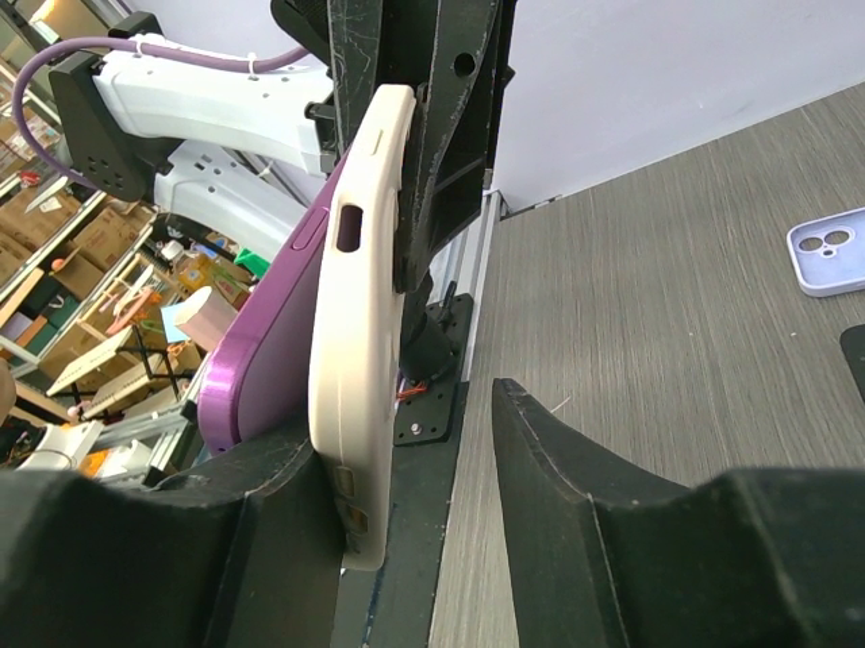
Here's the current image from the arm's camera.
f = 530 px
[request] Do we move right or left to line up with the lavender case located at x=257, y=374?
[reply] Left.
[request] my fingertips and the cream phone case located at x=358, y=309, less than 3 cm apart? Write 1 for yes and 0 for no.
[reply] 0
